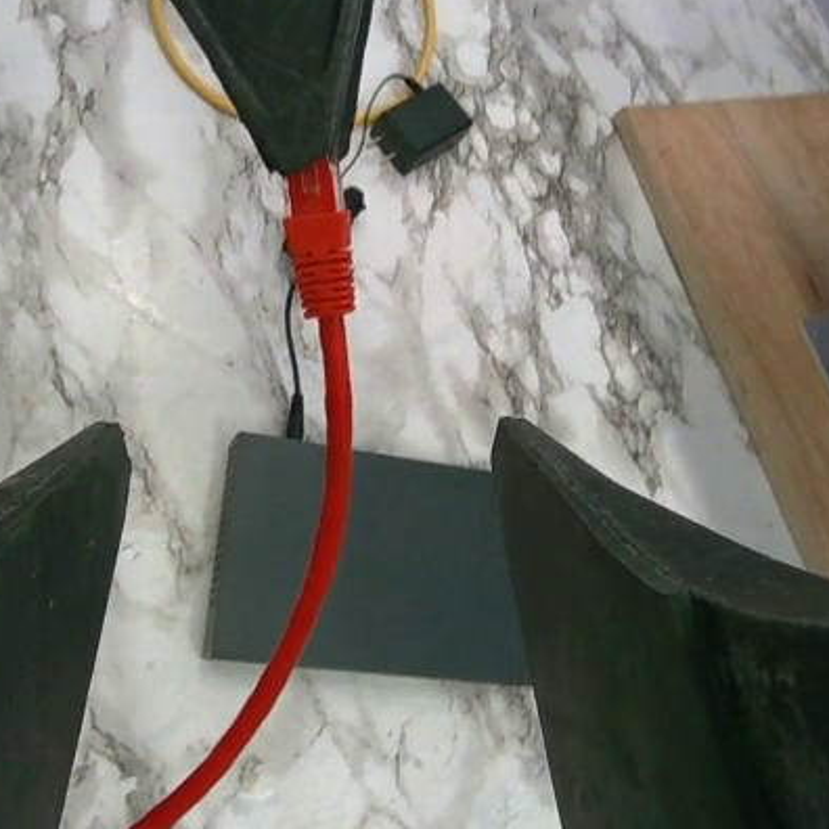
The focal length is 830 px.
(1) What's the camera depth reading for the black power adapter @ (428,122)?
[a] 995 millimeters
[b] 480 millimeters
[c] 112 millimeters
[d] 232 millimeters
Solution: b
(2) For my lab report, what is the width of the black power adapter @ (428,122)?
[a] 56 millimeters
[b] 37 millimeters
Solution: b
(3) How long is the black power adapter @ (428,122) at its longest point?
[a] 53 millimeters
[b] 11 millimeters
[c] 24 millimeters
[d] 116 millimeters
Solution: a
